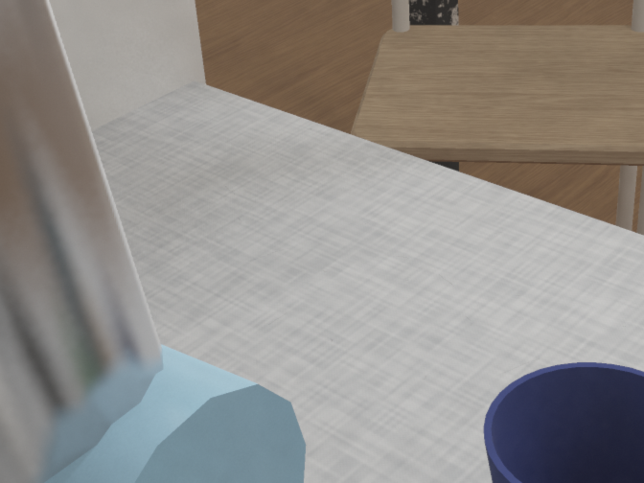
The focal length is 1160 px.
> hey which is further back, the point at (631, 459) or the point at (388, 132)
The point at (388, 132).
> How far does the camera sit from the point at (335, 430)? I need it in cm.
58.1 centimetres.
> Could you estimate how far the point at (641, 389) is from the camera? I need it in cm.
46.9 centimetres.
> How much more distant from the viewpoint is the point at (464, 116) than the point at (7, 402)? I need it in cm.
135.1 centimetres.
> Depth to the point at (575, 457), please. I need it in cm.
49.2 centimetres.
